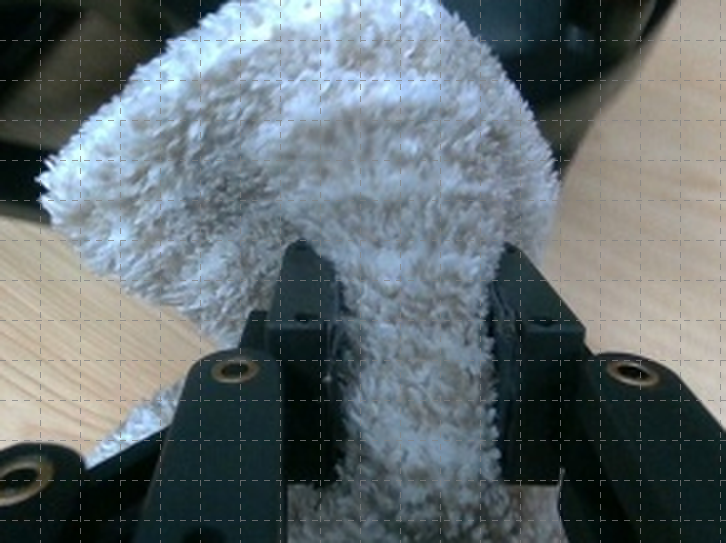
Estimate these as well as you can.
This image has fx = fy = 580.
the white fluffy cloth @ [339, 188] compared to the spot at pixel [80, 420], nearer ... white fluffy cloth @ [339, 188]
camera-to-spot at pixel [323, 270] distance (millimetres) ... 92
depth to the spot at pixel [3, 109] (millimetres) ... 243
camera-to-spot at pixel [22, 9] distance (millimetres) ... 268
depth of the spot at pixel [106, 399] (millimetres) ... 182
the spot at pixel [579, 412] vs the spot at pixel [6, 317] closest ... spot at pixel [579, 412]
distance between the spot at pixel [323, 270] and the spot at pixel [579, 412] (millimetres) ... 43
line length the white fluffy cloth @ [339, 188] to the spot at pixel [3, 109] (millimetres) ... 223
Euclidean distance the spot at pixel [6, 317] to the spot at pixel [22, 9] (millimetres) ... 167
